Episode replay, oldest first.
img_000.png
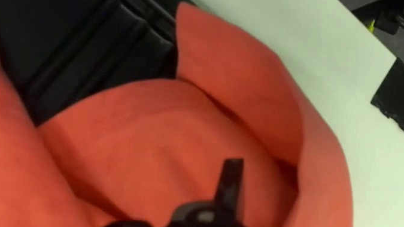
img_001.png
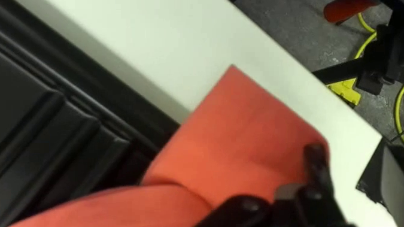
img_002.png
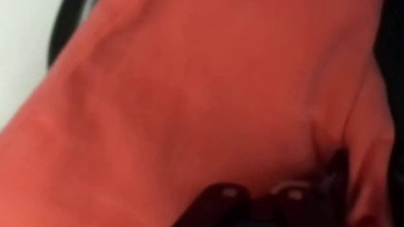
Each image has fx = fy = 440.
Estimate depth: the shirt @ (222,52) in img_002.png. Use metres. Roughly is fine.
0.14m
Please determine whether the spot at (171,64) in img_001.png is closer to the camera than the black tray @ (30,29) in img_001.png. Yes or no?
no
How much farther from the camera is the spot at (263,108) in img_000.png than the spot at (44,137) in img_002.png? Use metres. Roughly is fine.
0.05m
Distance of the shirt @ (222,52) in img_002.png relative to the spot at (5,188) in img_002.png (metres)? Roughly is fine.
0.08m
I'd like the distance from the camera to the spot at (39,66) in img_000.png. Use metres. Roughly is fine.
0.21m
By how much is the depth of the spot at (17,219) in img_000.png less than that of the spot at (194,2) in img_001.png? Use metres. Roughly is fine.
0.03m
